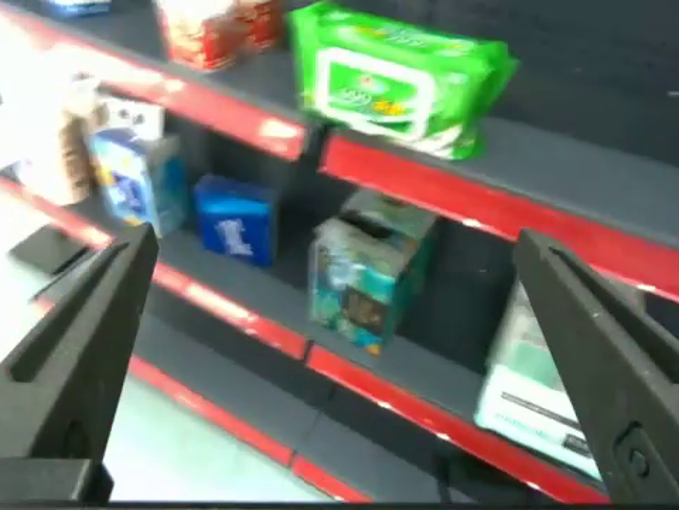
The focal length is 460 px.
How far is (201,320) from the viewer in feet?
3.908

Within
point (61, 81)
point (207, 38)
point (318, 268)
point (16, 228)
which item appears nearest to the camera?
point (207, 38)

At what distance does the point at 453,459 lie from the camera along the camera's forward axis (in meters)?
1.014

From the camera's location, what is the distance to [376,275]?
0.654 meters

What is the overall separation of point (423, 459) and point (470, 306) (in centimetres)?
37.7

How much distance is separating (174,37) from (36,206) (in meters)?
0.658

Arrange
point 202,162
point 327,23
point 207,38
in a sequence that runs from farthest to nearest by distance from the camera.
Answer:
point 202,162, point 207,38, point 327,23

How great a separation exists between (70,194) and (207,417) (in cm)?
58.7

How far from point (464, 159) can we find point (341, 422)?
0.740 meters

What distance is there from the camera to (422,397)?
28.39 inches

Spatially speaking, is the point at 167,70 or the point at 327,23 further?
the point at 167,70

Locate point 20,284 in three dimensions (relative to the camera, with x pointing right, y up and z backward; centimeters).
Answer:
(-101.4, -9.2, -140.2)

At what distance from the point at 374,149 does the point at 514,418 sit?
444 mm

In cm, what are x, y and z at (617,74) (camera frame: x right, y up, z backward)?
(35.1, 22.8, -62.3)

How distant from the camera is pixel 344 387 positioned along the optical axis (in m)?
1.099

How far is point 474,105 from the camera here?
0.438 m

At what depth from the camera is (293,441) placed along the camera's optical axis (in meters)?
1.001

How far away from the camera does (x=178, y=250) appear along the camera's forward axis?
2.951ft

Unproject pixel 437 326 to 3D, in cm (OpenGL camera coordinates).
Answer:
(17.0, -12.6, -82.5)

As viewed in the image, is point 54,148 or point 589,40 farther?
point 54,148

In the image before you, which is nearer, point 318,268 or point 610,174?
point 610,174

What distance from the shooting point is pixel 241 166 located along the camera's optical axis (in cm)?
98.9

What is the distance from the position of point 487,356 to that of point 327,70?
1.802 feet
